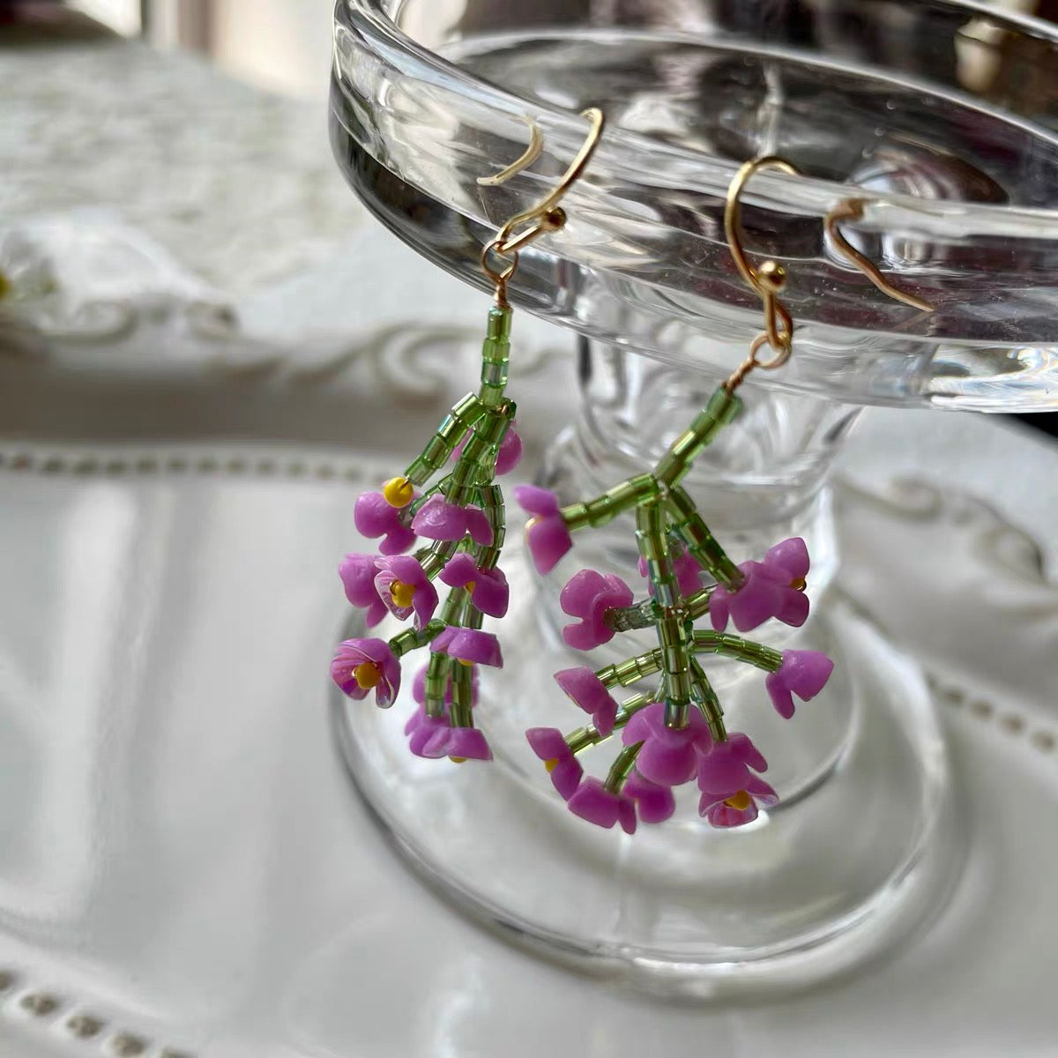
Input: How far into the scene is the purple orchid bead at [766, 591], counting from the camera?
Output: Roughly 15cm.
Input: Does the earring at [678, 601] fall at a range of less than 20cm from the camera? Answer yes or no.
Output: Yes.
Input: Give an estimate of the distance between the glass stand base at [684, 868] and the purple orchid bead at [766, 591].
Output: Roughly 5cm.
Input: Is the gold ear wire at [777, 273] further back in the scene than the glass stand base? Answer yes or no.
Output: No.
